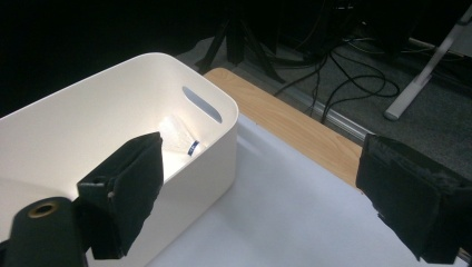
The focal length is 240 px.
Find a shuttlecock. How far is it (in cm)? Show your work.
Position in the image: (179, 141)
Edges: (165, 149), (187, 130)
Span in the image = sqrt((187 - 165)^2 + (149 - 130)^2) = 29 px
Actual span ≈ 4.6 cm
Depth = focal length * actual span / span in the image = 240 * 4.6 / 29 = 38.1 cm
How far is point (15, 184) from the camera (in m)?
0.292
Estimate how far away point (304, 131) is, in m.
0.454
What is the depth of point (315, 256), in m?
0.301
